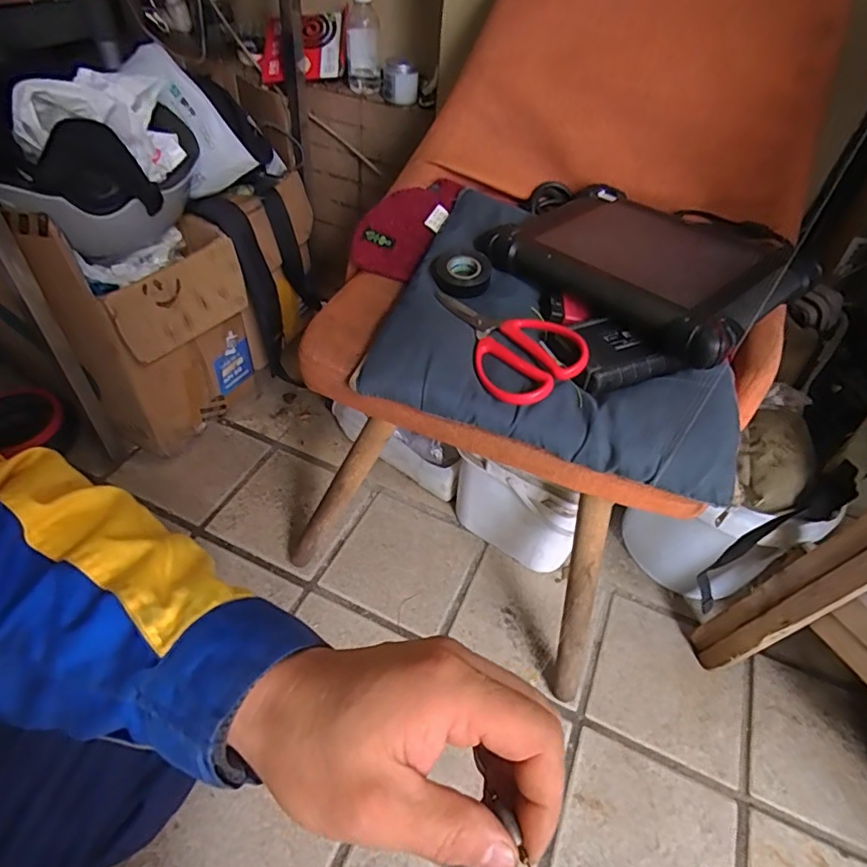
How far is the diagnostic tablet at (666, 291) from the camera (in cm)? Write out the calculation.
Endpoints: (502, 227), (733, 348)
Actual size ≈ 29.1 cm
Size in the image = √((733 - 502)² + (348 - 227)²) = 261 px
Focal length ≈ 540 px
Depth = focal length · actual size / size in the image = 540 · 29.1 / 261 = 60.2 cm
